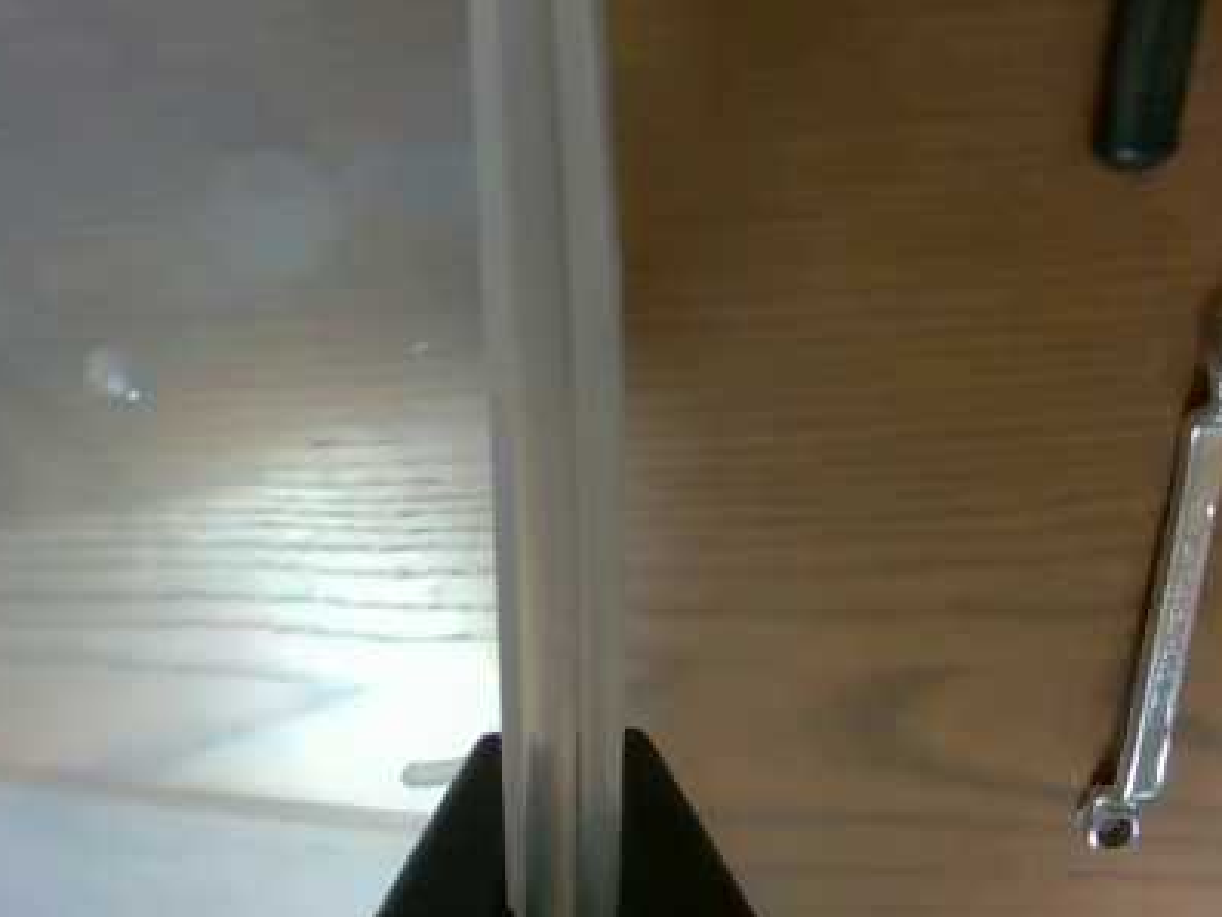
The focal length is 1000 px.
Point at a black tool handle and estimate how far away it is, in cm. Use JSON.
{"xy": [1155, 1], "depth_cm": 20.0}
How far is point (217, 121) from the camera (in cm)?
21.2
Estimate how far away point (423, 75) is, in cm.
20.8
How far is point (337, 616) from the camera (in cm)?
26.2
